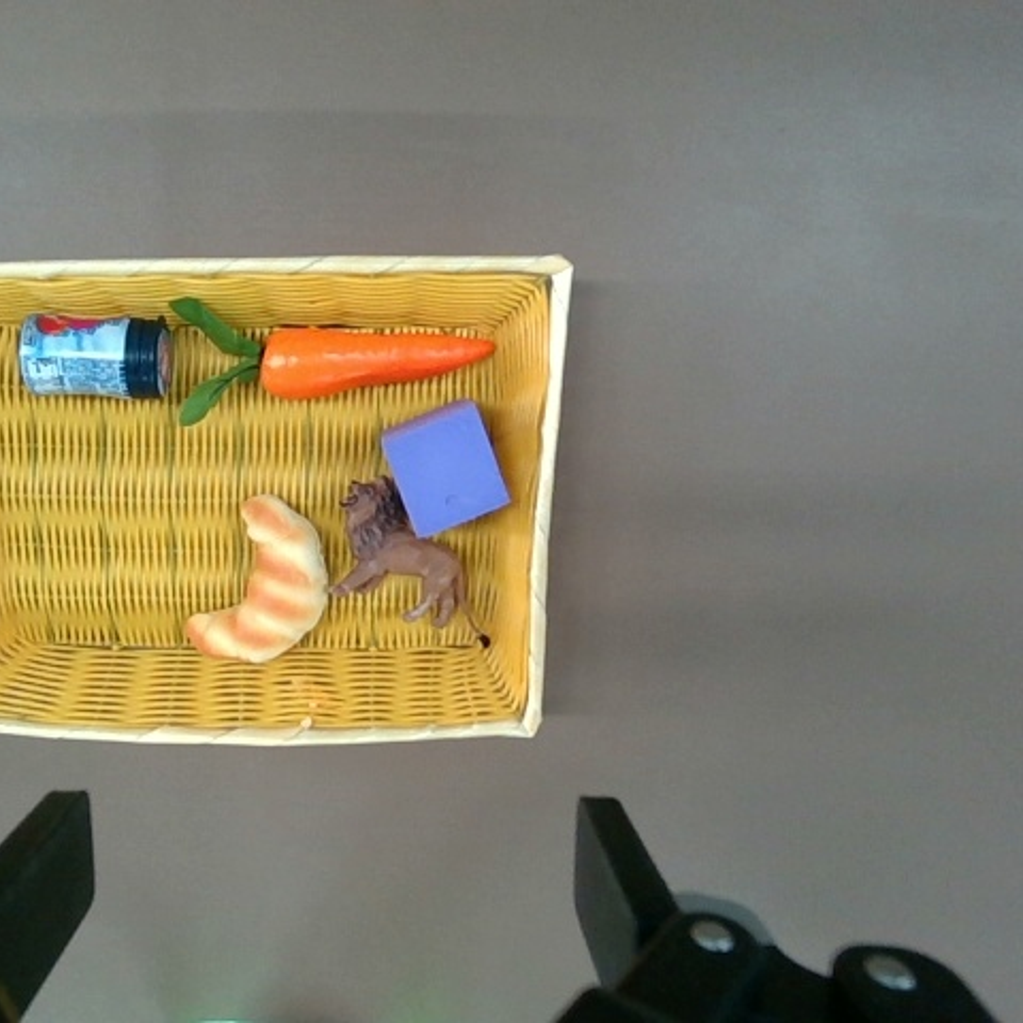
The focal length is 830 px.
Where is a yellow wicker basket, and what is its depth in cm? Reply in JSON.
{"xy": [546, 491], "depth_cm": 47.5}
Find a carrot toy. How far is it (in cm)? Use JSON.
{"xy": [352, 356], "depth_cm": 49.3}
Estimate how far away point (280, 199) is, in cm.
50.2
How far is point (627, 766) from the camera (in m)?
0.591
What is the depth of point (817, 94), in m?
0.493
